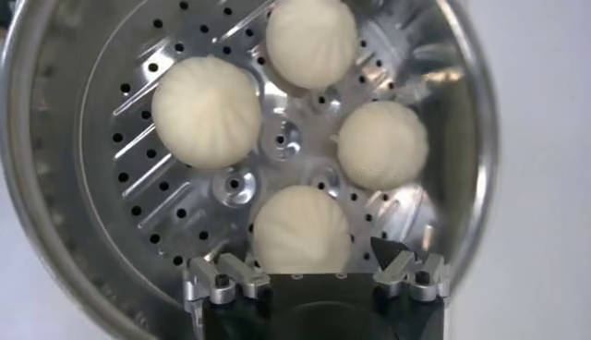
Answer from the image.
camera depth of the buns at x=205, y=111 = 18 cm
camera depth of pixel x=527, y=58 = 39 cm
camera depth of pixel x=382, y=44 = 27 cm
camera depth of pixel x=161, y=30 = 22 cm
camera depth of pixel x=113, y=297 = 15 cm
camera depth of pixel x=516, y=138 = 37 cm
